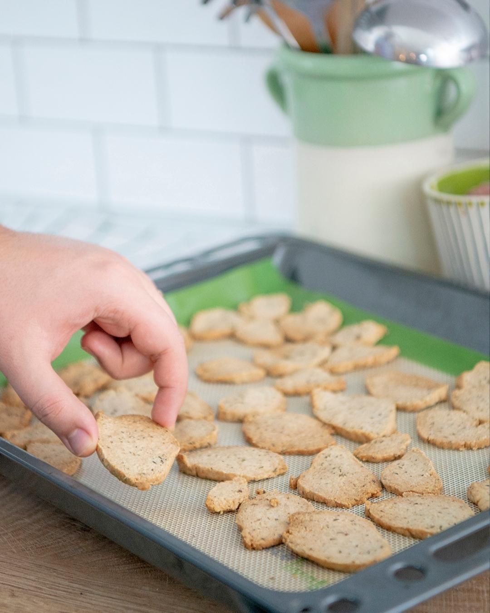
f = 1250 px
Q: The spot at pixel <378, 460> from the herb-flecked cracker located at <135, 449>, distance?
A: about 12.8 centimeters
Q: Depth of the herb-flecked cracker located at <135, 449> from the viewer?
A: about 63.0 centimeters
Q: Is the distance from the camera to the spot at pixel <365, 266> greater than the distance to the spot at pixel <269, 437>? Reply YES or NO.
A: YES
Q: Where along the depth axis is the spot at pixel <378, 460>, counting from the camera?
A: about 65.6 centimeters
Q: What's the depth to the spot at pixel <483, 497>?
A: about 60.2 centimeters
